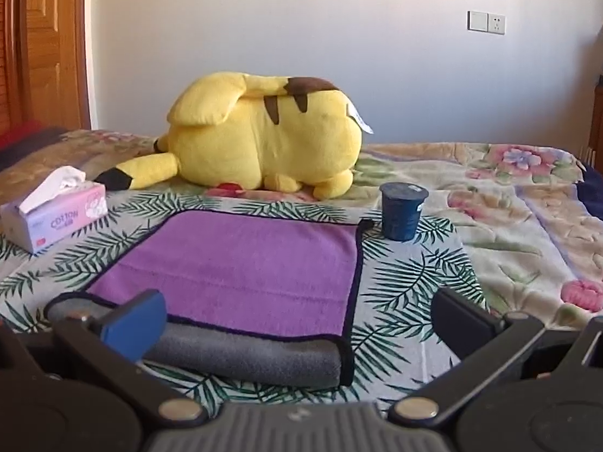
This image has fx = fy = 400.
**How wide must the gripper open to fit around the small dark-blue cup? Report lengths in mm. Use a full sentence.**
For the small dark-blue cup, the width is 53 millimeters.

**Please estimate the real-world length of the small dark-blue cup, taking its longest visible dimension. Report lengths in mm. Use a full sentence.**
The longest side of the small dark-blue cup is approximately 81 millimeters.

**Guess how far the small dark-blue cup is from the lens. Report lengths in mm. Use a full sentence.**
The small dark-blue cup appears at a camera distance of 519 millimeters.

